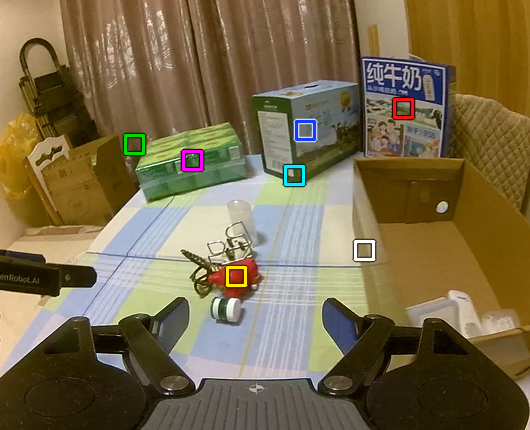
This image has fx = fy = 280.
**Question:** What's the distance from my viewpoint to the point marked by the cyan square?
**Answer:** About 0.639 meters.

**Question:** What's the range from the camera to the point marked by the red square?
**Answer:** About 0.575 meters.

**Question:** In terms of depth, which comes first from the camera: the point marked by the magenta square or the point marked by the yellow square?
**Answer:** The point marked by the yellow square.

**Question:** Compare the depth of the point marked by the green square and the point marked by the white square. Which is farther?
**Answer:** The point marked by the green square.

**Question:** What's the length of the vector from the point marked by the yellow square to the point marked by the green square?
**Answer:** About 1.743 meters.

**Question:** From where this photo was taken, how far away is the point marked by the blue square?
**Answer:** About 0.596 meters.

